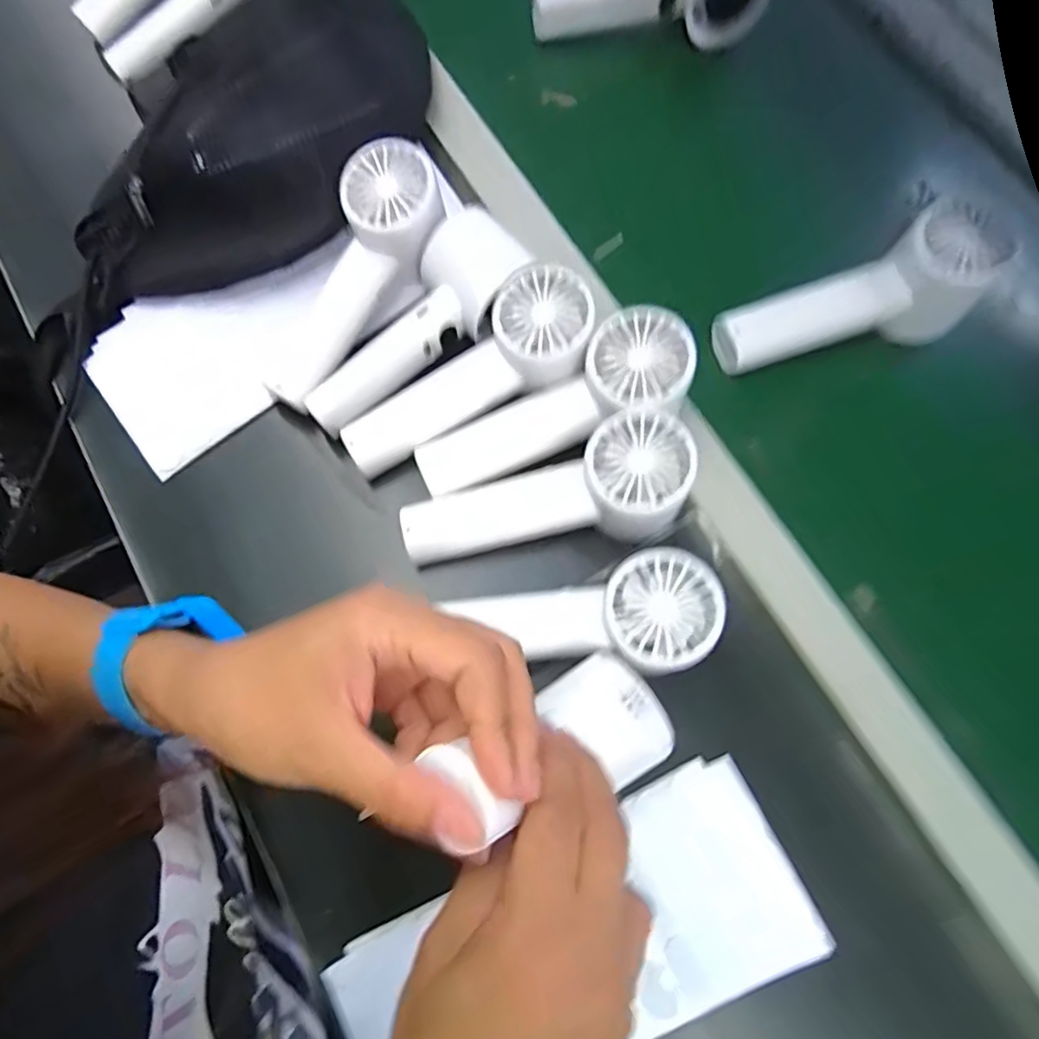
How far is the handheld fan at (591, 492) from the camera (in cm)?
34.6
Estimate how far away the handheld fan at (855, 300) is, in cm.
36.6
